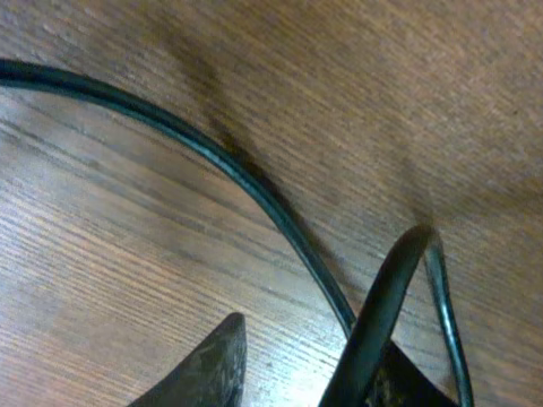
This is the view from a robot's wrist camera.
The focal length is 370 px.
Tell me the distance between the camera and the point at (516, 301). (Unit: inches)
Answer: Its depth is about 5.1 inches.
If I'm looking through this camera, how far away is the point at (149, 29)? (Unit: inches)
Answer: About 4.1 inches.
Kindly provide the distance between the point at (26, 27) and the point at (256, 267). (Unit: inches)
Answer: I get 3.7 inches.
